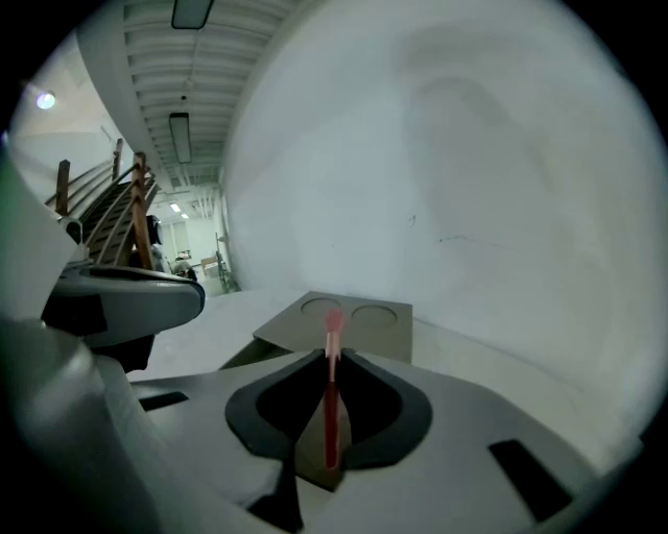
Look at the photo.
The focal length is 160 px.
<question>What's the length of the vector from the spot at pixel (271,203) to the spot at pixel (201,317)?
A. 32.6 centimeters B. 16.7 centimeters C. 63.7 centimeters D. 124.6 centimeters</question>
<answer>C. 63.7 centimeters</answer>
<question>Taking depth into account, what's the distance between the spot at pixel (275,208) and the spot at pixel (246,209)?
A. 118.0 centimeters B. 62.1 centimeters</question>
<answer>B. 62.1 centimeters</answer>
<question>What's the camera's distance to the spot at pixel (275,208)?
A. 106.6 centimeters B. 151.8 centimeters C. 74.8 centimeters</question>
<answer>C. 74.8 centimeters</answer>
<question>Give me the direct distance from the spot at pixel (209,169) to the spot at pixel (461,330).
A. 1022.2 centimeters B. 669.0 centimeters C. 437.8 centimeters D. 1561.9 centimeters</question>
<answer>C. 437.8 centimeters</answer>
<question>How far from the camera would you say the spot at pixel (461,330) is?
A. 13.4 centimeters B. 25.0 centimeters</question>
<answer>B. 25.0 centimeters</answer>
<question>Say the depth of the spot at pixel (201,317).
A. 36.8 centimeters B. 77.1 centimeters C. 17.6 centimeters</question>
<answer>A. 36.8 centimeters</answer>
<question>Estimate depth: the spot at pixel (435,355).
A. 60.0 centimeters B. 21.9 centimeters C. 36.3 centimeters D. 99.5 centimeters</question>
<answer>B. 21.9 centimeters</answer>
